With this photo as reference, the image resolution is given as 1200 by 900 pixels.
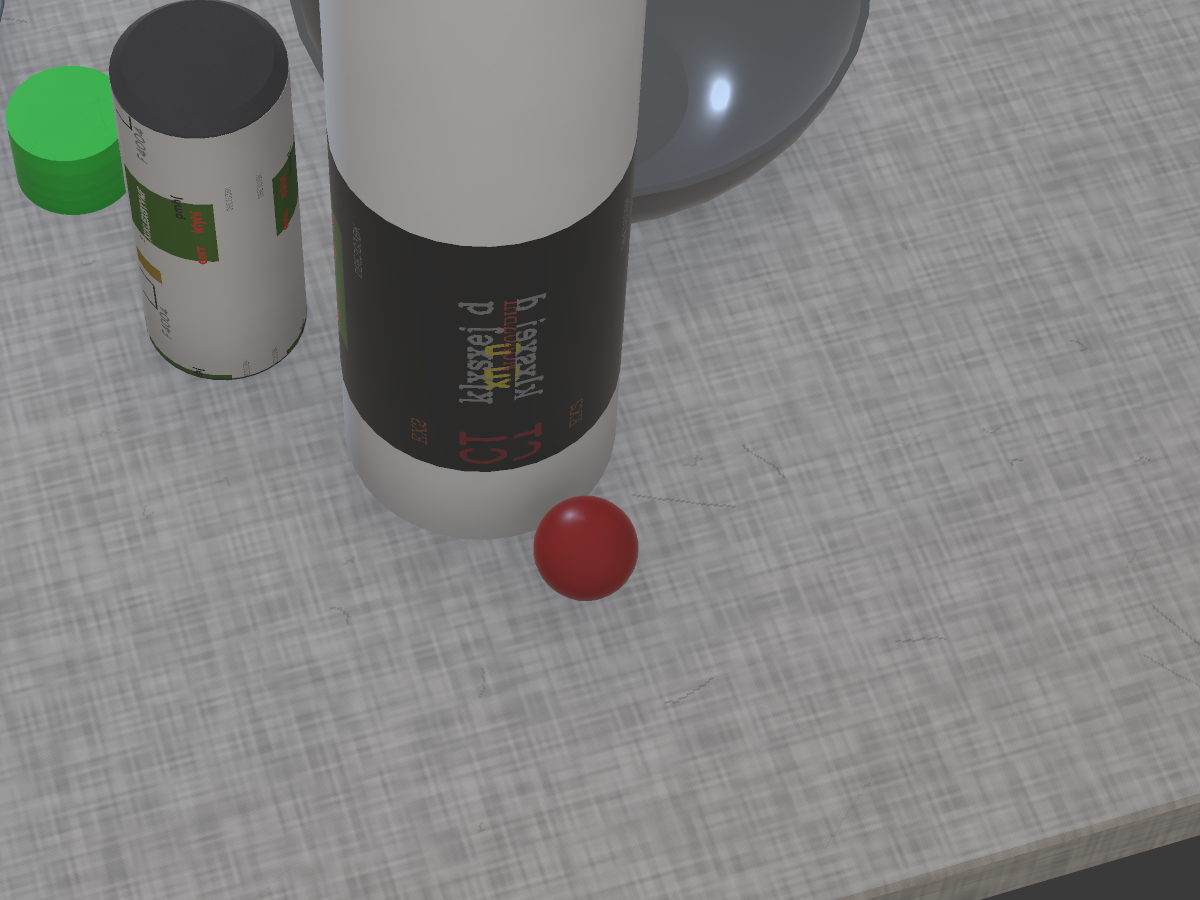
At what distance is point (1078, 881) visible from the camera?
185.4cm

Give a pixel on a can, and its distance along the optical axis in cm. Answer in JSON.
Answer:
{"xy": [211, 185], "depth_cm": 93.1}

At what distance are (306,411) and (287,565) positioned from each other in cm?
5.8

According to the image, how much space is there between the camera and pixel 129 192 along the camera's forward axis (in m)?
0.957

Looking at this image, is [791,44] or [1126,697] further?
[791,44]

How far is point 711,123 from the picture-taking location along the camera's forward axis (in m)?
1.079

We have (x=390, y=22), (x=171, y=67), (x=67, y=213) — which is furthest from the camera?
(x=67, y=213)

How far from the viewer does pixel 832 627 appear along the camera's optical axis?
0.979 m

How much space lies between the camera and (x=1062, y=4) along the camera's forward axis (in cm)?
112.3

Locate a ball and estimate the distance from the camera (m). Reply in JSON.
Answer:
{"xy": [585, 548], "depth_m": 0.956}

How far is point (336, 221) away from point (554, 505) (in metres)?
0.135

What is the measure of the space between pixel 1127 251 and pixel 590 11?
1.059 feet

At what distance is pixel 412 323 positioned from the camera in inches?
35.43

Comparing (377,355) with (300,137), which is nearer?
(377,355)

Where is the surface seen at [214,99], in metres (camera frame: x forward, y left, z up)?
(0.914, 0.113, 0.103)

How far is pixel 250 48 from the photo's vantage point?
925 mm

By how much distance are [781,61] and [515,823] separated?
0.295 meters

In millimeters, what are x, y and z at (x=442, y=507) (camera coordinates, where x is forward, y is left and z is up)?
(978, 49, -18)

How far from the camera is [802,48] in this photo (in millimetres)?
1069
